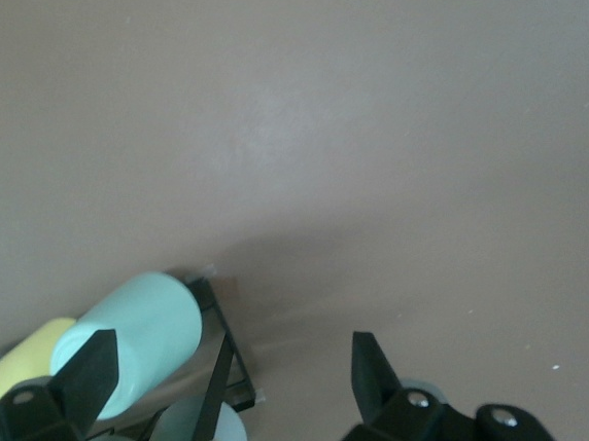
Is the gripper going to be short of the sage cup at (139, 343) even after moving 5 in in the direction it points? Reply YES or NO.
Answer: NO
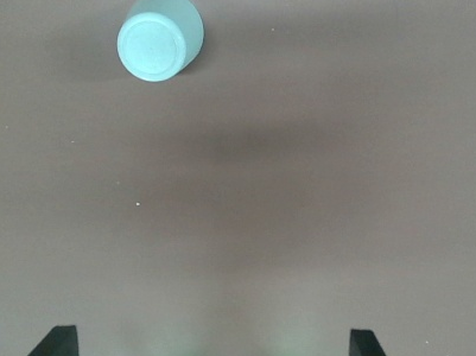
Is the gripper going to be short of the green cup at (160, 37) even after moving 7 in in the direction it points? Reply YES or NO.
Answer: YES
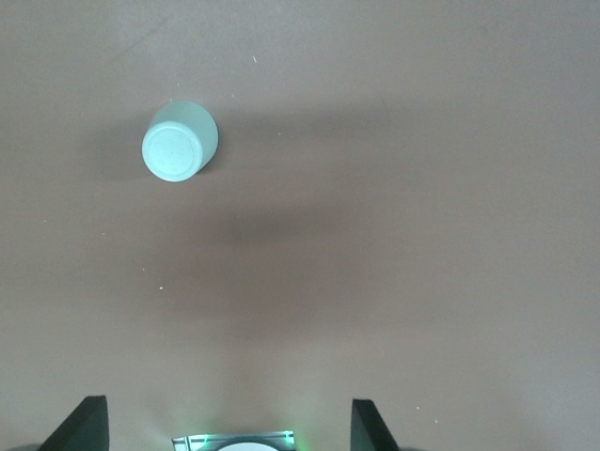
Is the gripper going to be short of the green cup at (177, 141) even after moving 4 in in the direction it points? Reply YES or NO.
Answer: YES
